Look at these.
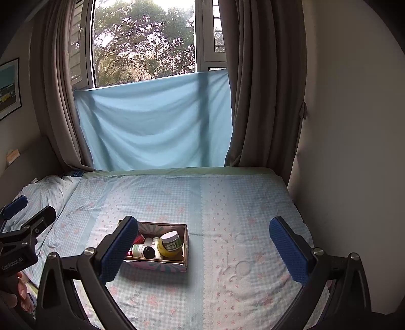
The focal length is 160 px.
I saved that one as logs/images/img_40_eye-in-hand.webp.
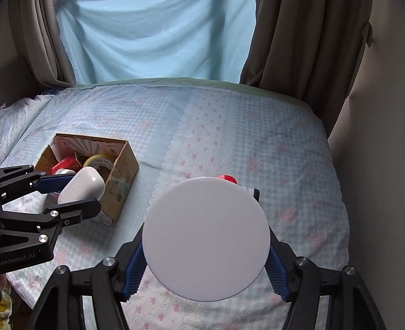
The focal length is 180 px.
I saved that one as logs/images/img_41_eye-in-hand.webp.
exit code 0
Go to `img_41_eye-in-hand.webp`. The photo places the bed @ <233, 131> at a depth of 54 cm.
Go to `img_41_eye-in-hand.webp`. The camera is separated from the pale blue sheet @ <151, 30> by 77 cm.
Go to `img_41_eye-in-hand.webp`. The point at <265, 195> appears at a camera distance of 41 cm.
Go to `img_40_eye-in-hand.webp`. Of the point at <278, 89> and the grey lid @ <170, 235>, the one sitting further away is the point at <278, 89>.
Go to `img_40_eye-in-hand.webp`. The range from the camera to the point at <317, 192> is 73 cm.
